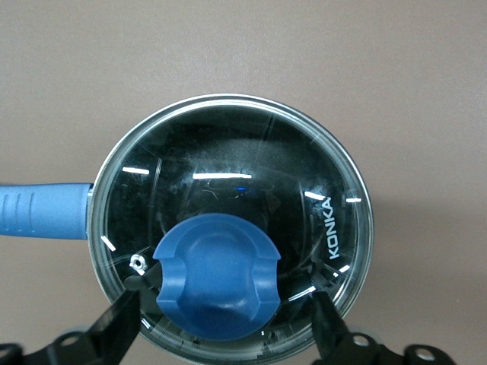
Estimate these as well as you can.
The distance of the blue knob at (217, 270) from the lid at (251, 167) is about 6.3 centimetres.
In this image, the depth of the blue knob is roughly 13.5 centimetres.
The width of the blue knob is 5.2 centimetres.
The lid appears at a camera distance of 17.0 centimetres.
